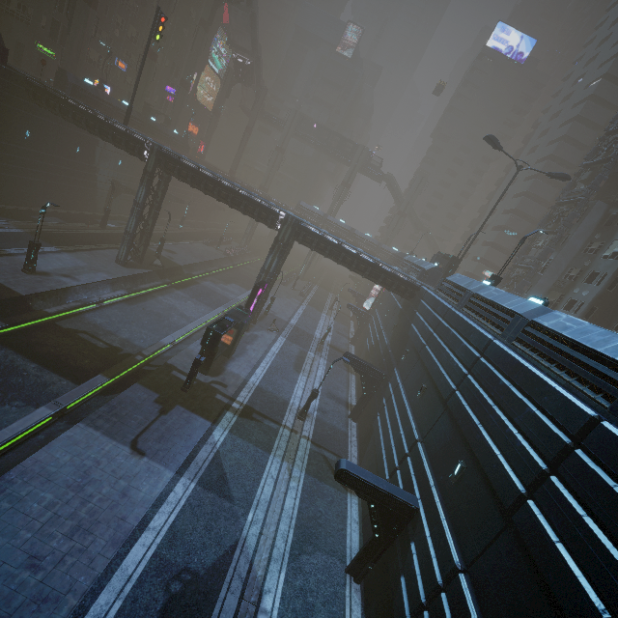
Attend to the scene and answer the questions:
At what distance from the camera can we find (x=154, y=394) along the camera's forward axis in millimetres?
17859

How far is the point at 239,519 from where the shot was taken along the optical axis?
542 inches

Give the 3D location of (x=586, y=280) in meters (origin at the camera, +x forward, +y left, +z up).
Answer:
(29.59, -26.59, 2.73)

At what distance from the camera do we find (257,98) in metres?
61.9

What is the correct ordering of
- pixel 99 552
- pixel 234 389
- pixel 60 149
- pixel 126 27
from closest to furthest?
pixel 99 552, pixel 234 389, pixel 60 149, pixel 126 27

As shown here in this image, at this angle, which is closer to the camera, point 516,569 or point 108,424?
point 516,569

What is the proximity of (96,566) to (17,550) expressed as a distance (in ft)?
7.62

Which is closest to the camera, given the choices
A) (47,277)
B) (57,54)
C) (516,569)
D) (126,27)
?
(516,569)

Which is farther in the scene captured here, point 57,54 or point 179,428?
point 57,54

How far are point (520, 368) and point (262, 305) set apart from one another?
25.0 m

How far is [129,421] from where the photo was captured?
15539mm

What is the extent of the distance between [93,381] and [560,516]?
20428 mm

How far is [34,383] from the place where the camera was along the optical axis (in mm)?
16156

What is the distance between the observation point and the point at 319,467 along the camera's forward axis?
1884 cm

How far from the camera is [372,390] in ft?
79.9

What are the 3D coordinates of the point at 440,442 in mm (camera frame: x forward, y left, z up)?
(13602, -5802, -5887)

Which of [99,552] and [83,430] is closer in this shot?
[99,552]

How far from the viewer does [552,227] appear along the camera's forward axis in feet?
118

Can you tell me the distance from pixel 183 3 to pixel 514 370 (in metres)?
72.0

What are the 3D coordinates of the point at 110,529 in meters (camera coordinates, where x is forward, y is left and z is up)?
(11.20, 7.19, -7.99)

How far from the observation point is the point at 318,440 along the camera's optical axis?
21.1 metres

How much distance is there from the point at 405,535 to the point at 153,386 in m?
15.1

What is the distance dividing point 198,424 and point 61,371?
8.44m
